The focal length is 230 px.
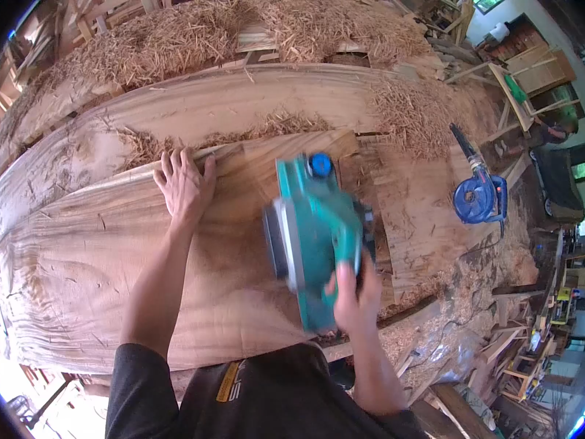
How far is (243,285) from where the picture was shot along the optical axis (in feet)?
1.319

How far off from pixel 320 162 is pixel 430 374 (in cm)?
242.0

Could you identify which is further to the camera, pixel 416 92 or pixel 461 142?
pixel 416 92

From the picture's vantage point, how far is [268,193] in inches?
17.06

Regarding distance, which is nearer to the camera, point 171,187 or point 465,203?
point 171,187

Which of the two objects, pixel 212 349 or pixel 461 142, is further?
pixel 461 142

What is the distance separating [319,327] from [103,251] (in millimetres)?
471

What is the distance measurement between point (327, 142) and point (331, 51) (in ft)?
1.402

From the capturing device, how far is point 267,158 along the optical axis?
447mm

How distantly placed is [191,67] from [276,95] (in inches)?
11.68

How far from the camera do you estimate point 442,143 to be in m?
0.629

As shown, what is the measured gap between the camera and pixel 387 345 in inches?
54.99

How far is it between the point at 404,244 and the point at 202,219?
483mm

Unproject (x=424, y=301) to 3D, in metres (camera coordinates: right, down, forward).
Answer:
(1.075, 0.671, 1.519)

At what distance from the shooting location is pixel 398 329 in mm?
1385

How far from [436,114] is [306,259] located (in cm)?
76.4

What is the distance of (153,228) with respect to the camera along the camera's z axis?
37.4 centimetres

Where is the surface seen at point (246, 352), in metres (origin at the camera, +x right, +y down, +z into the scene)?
(-0.094, 0.263, 0.384)

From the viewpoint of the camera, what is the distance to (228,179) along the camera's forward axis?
41.6 cm

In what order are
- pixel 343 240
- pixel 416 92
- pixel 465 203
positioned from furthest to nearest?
pixel 416 92, pixel 465 203, pixel 343 240

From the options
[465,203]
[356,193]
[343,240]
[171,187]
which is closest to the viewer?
[343,240]

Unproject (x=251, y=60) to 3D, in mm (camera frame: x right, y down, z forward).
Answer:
(-186, -701, 799)

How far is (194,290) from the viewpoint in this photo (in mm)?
377
